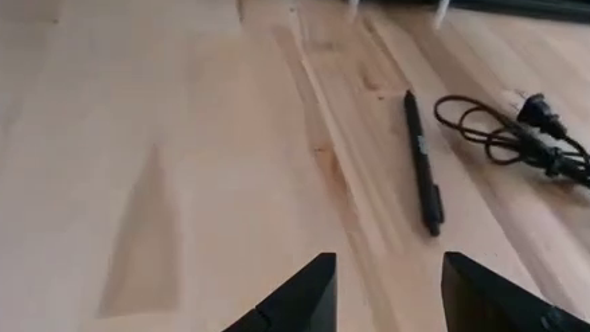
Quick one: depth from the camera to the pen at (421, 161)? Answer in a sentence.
From the viewpoint of this photo, the pen at (421, 161) is 0.274 m away.
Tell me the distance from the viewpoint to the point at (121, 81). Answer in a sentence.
The distance between the lens and the point at (121, 81) is 0.304 m.
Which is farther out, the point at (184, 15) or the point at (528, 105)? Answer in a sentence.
When the point at (184, 15) and the point at (528, 105) are compared by camera distance, the farther is the point at (184, 15).
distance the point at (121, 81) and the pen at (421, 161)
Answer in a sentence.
The pen at (421, 161) lies at a distance from the point at (121, 81) of about 0.201 m.
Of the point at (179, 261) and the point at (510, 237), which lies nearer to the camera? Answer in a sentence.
In this photo, of the point at (179, 261) and the point at (510, 237), the one closer to the camera is the point at (179, 261).
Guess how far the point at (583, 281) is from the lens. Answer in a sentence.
In camera coordinates, the point at (583, 281) has a depth of 0.224 m.
